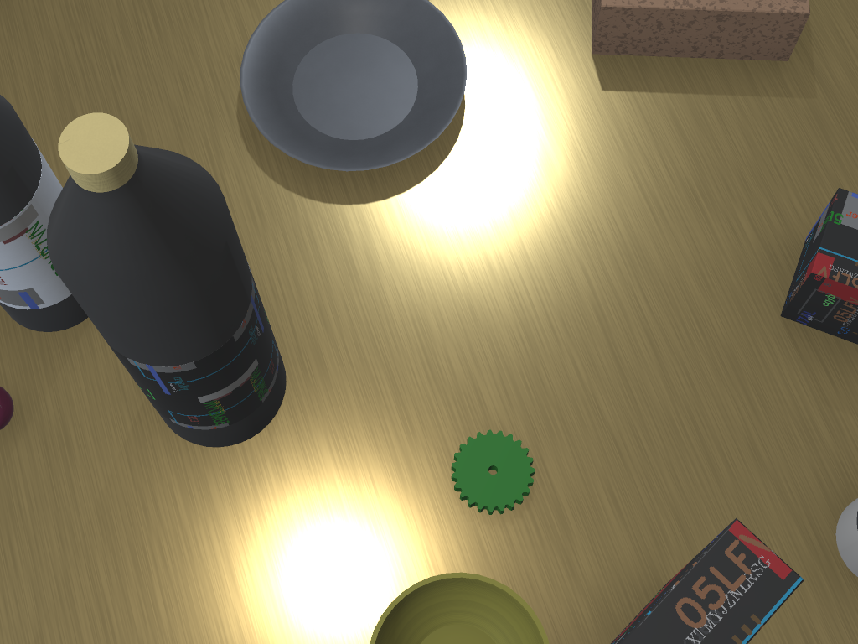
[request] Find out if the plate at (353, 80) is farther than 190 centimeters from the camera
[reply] No.
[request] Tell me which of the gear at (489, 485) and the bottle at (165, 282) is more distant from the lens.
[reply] The gear is deeper.
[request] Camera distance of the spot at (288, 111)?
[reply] The spot at (288, 111) sits about 85.4 centimeters away.
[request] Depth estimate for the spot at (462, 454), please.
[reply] Close to 75.4 centimeters.
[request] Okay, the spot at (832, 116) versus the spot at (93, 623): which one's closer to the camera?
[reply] The spot at (93, 623) is closer to the camera.
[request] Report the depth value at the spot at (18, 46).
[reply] The spot at (18, 46) sits about 88.7 centimeters away.
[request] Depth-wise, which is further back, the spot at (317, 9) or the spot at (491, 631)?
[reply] Farther: the spot at (317, 9)
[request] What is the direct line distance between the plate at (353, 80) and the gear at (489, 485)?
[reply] Just about 32.2 centimeters.
